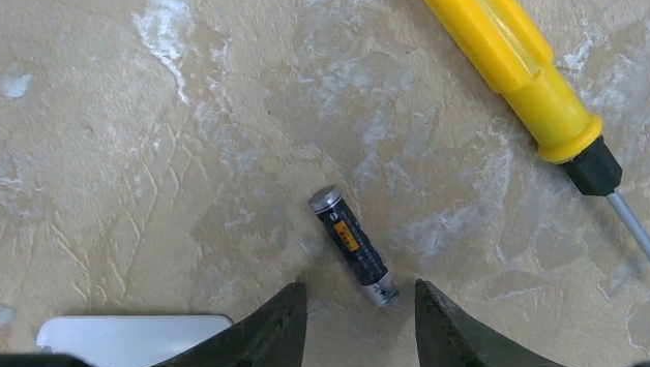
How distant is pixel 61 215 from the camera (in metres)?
0.146

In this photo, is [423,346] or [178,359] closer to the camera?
[178,359]

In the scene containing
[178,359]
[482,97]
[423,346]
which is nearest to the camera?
[178,359]

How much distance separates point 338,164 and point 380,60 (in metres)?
0.033

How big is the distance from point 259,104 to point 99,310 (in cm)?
8.8

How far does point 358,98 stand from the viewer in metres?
0.136

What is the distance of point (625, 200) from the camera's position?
141 millimetres

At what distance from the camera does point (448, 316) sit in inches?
3.93

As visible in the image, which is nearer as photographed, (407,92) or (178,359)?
(178,359)

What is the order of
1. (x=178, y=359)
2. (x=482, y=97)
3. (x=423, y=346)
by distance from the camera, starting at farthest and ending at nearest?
(x=482, y=97) > (x=423, y=346) > (x=178, y=359)

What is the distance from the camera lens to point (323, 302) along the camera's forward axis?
152 mm

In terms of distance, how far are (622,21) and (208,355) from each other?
0.143m

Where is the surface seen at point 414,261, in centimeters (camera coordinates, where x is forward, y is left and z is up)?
(14.8, -3.0, -2.6)

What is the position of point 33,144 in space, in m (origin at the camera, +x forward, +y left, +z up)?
(0.141, 0.086, 0.011)

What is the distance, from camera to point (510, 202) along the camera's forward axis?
142 millimetres

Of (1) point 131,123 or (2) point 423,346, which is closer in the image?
(2) point 423,346

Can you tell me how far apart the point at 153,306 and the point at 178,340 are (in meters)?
0.014

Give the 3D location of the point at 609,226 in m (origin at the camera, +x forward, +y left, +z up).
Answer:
(0.144, -0.097, -0.015)

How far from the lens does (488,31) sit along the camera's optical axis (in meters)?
0.114

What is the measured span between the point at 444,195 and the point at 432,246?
18 millimetres

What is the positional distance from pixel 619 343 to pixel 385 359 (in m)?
0.088

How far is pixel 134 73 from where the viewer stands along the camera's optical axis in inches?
5.35

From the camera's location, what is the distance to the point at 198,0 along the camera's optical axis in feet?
0.429
